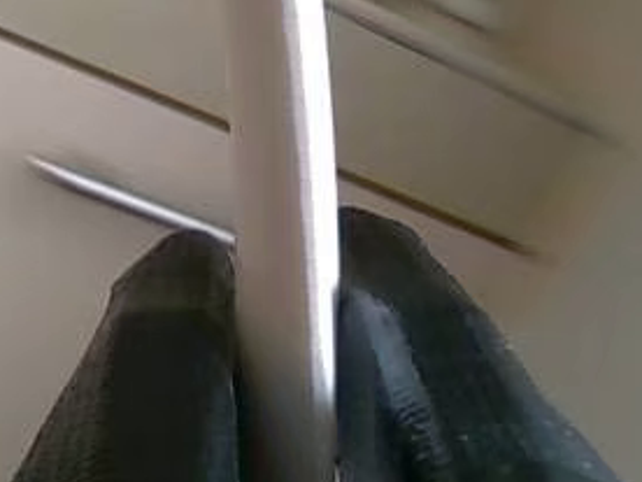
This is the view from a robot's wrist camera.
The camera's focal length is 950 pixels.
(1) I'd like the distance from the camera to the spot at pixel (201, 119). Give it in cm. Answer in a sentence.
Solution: It's roughly 49 cm from the lens.
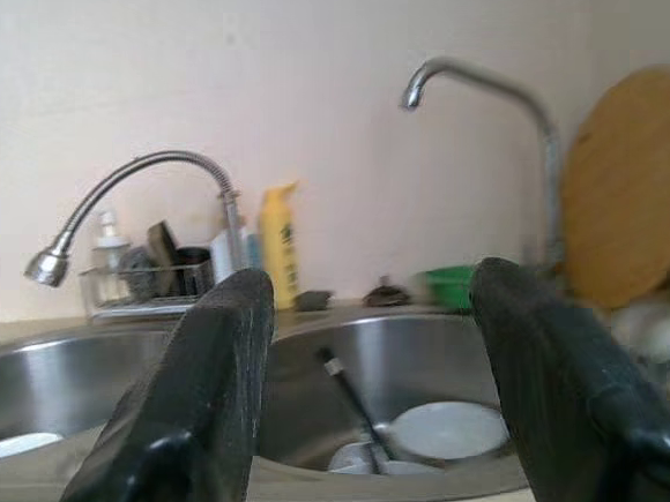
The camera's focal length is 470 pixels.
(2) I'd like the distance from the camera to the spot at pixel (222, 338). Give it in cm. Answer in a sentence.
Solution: It's roughly 7 cm from the lens.
